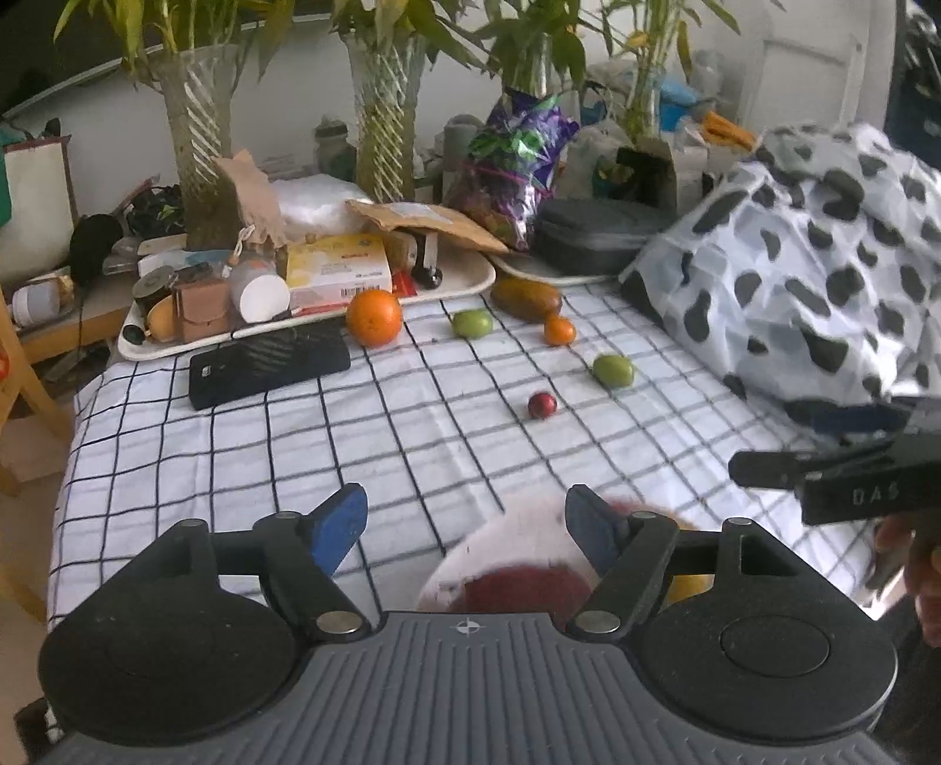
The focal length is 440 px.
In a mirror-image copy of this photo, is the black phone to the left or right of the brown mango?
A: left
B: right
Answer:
B: right
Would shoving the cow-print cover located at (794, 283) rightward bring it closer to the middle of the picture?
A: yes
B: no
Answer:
B: no
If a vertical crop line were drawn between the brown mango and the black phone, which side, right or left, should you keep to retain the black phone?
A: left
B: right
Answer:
A: left
